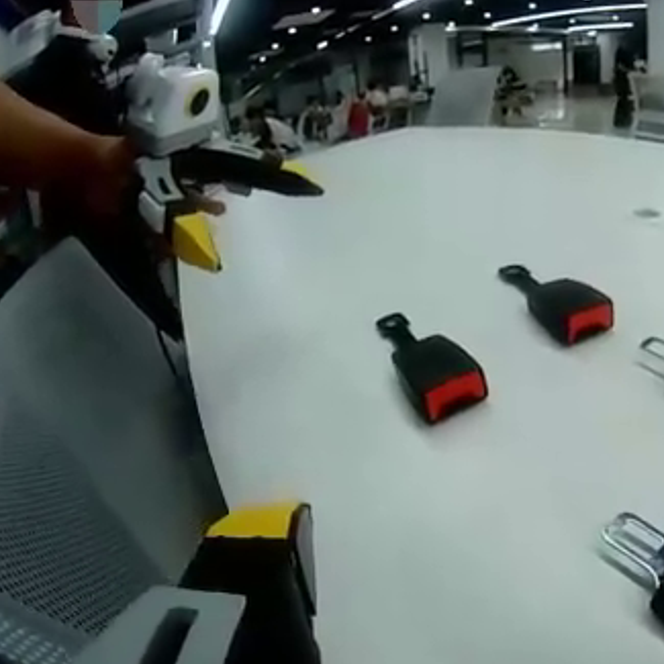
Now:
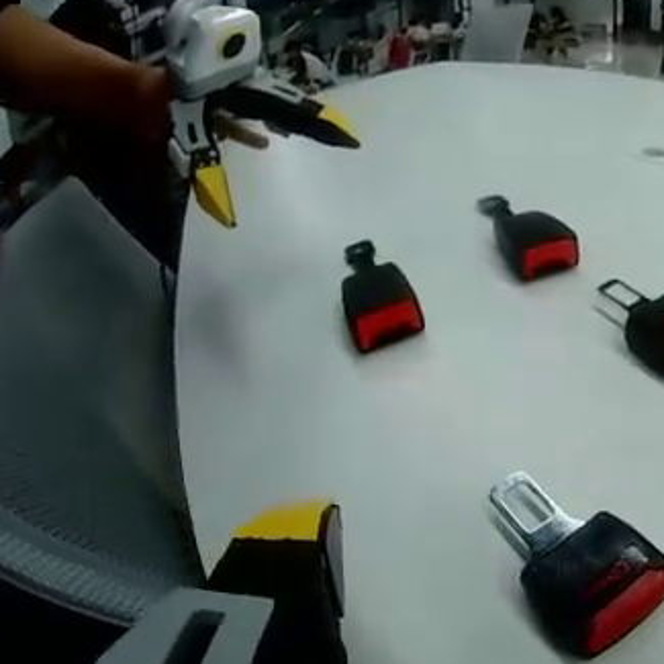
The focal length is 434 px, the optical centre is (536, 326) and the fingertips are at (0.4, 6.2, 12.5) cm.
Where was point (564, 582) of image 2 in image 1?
out of view
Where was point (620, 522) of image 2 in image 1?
out of view
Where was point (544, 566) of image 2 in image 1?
out of view
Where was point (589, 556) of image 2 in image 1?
out of view
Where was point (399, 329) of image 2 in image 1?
[463, 399]
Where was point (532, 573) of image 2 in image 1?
out of view
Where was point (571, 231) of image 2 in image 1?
[604, 297]
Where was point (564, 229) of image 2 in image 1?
[598, 295]
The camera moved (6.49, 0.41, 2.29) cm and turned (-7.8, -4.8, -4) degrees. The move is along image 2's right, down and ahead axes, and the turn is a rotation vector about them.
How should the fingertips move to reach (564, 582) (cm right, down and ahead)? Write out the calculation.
Same point in image 1: out of view, so can't triangulate
Depth ≈ 14.1 cm
Right of the camera ≈ 1.0 cm
Down from the camera ≈ 9.5 cm
Offset = (right, down, depth) - fingertips = (1.0, 9.5, 14.1) - (0.4, 6.2, 12.5) = (0.6, 3.3, 1.6) cm
Would the fingertips close on that exact spot? no
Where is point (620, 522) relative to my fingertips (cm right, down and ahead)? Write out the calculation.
Same point in image 1: out of view, so can't triangulate
Depth ≈ 15.7 cm
Right of the camera ≈ 3.3 cm
Down from the camera ≈ 7.8 cm
Offset = (right, down, depth) - fingertips = (3.3, 7.8, 15.7) - (0.4, 6.2, 12.5) = (2.9, 1.6, 3.2) cm
Would the fingertips close on that exact spot? no
